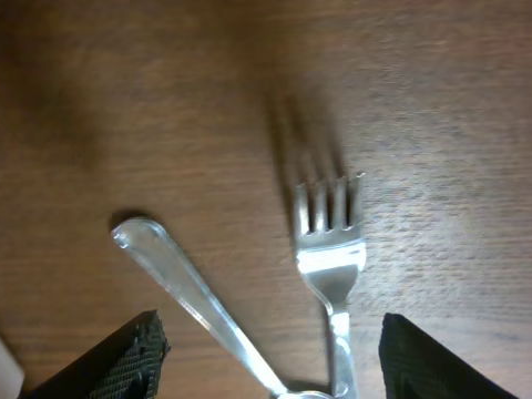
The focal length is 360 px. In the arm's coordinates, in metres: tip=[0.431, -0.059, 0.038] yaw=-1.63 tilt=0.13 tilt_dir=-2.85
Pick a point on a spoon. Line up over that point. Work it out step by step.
Spoon: pixel (140, 234)
Where the gripper would land: (263, 226)
Gap right in the picture: about -0.046 m
Gap up in the picture: about -0.002 m
Picture right, in the arm's axes = (cos(yaw), sin(yaw)) = (cos(-1.63), sin(-1.63)) = (-0.059, -0.998)
Picture up, in the arm's axes = (-sin(yaw), cos(yaw)) = (0.998, -0.059)
Move = gap right * picture right + gap up * picture up = -0.046 * (-0.059, -0.998) + (-0.002) * (0.998, -0.059) = (0.001, 0.046) m
Target = tip + move = (0.431, -0.059) + (0.001, 0.046) = (0.432, -0.013) m
Length of the move = sqrt(0.001^2 + 0.046^2) = 0.046 m
Lined up before the move (within 0.02 m)? 0.046 >= 0.02, so no
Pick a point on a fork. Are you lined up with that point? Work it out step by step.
Fork: pixel (329, 242)
Where the gripper would land: (263, 226)
Gap right in the picture: about 0.025 m
Gap up in the picture: about -0.006 m
Picture right, in the arm's axes = (cos(yaw), sin(yaw)) = (cos(-1.63), sin(-1.63)) = (-0.059, -0.998)
Picture up, in the arm's axes = (-sin(yaw), cos(yaw)) = (0.998, -0.059)
Move = gap right * picture right + gap up * picture up = 0.025 * (-0.059, -0.998) + (-0.006) * (0.998, -0.059) = (-0.007, -0.025) m
Target = tip + move = (0.431, -0.059) + (-0.007, -0.025) = (0.424, -0.084) m
Length of the move = sqrt((-0.007)^2 + (-0.025)^2) = 0.026 m
Lined up (within 0.02 m)? 0.026 >= 0.02, so no
